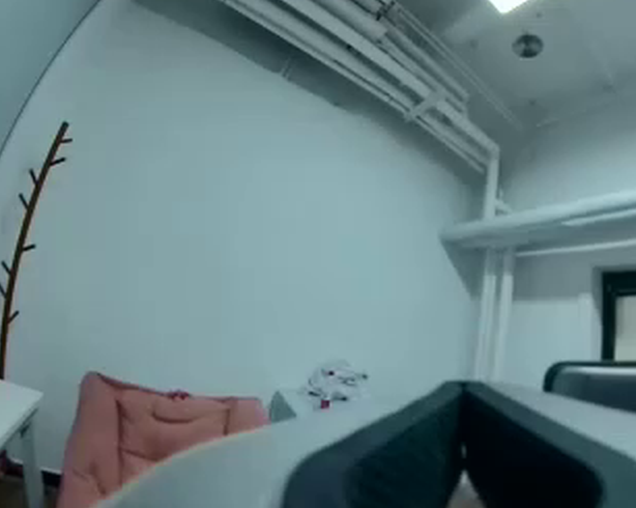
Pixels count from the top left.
Prompt: Estimate the camera's range to the spot at <208, 365>. Measure in m.
Response: The spot at <208, 365> lies at roughly 1.76 m from the camera.

Prompt: Depth comparison between the spot at <309, 13> and the spot at <313, 179>: which is farther?
Response: In terms of distance to the camera, between the spot at <309, 13> and the spot at <313, 179> the larger belongs to the spot at <313, 179>.

Prompt: How far away does the spot at <396, 5> sit from the point where this was shot? Measure in m.
Response: The camera is separated from the spot at <396, 5> by 1.63 m.

Prompt: Need the closer of the spot at <376, 100> and the spot at <214, 355> to the camera.
Response: Measured from the camera, the closer of the spot at <376, 100> and the spot at <214, 355> is the spot at <214, 355>.

Prompt: How far away does the spot at <554, 312> sit from the point where this was shot? Measure in m.
Response: The range from the camera to the spot at <554, 312> is 1.82 m.

Prompt: The spot at <396, 5> from the spot at <214, 355>, distance? Measure in m.
Response: The spot at <396, 5> and the spot at <214, 355> sit about 2.34 m from each other.

